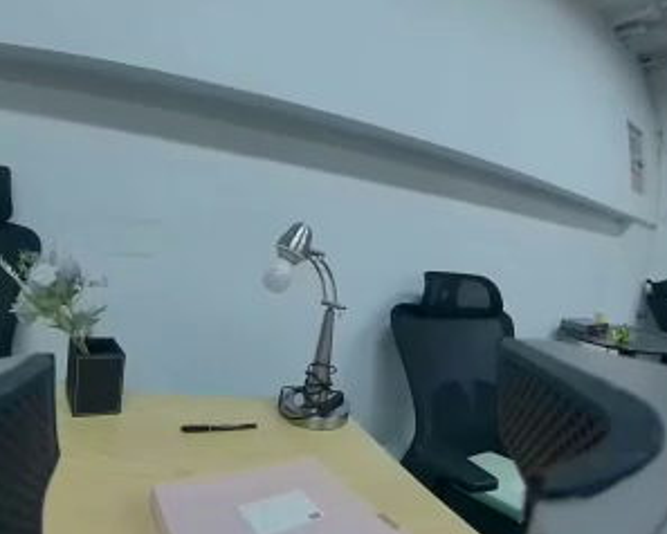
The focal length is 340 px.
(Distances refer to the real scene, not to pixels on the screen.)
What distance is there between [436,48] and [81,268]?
1456mm

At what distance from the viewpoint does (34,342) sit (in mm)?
772

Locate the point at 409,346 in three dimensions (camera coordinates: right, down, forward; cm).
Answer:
(25.4, 26.8, 115.4)

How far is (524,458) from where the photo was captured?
10.9cm

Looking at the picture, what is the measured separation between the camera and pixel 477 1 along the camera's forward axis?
122.2 centimetres

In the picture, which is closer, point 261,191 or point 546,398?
point 546,398

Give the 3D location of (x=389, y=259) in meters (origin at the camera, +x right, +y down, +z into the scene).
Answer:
(0.213, -0.027, 1.299)

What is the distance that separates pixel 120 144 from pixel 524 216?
6.020 ft

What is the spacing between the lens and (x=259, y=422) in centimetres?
64.9

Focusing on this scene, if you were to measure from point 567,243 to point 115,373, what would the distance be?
2.300 m

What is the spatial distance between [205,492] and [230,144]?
2.954 ft

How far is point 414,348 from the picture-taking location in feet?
3.778

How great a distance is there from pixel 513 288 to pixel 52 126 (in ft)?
6.678

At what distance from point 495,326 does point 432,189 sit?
58.9 cm

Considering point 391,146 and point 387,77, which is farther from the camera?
point 391,146

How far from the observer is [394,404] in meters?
1.419

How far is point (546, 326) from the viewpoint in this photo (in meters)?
1.907

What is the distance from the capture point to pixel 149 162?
2.828 feet

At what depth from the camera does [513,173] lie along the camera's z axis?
144.4cm

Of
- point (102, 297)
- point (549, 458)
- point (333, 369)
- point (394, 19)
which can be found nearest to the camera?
point (549, 458)

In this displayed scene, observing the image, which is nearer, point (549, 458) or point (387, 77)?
point (549, 458)

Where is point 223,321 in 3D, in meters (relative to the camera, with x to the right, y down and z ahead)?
(-0.339, 0.181, 1.041)

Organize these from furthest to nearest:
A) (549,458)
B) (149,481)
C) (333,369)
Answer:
(333,369)
(149,481)
(549,458)
